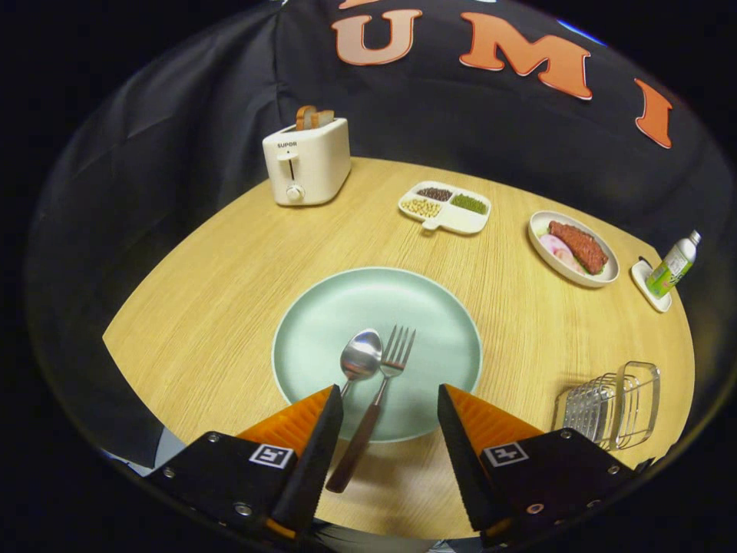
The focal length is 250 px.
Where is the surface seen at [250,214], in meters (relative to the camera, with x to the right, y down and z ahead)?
(-0.254, -0.153, 0.485)

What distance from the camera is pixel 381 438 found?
16.8cm

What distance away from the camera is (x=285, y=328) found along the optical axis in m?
0.257

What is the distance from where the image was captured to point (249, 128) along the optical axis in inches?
28.50

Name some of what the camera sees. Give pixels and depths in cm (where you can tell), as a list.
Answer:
- pale green plate [323,316]: 28.4 cm
- white toaster [305,162]: 39.2 cm
- fork [394,351]: 25.1 cm
- steel spoon [360,354]: 24.3 cm
- green bottle [672,264]
- wire cutlery holder [615,402]

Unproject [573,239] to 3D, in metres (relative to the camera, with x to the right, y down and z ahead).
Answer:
(0.369, -0.084, 0.343)

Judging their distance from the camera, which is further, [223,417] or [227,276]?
[227,276]

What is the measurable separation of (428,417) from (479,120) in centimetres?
75.1

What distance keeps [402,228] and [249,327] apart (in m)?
0.298

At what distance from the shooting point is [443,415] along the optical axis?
0.379 feet

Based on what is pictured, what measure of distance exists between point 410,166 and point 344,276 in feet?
1.723

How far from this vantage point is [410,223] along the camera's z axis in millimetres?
432

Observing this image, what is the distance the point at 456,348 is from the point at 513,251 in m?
0.236

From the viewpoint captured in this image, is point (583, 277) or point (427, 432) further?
point (583, 277)

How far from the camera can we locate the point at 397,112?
0.595m

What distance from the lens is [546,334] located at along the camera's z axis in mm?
250

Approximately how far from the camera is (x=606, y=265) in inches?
12.30

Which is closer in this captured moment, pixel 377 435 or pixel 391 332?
pixel 377 435
